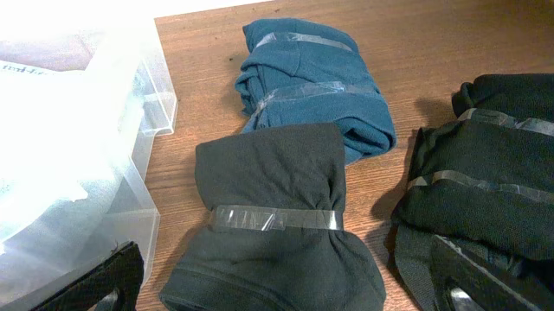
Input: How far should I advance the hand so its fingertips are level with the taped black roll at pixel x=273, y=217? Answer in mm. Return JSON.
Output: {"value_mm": 86}
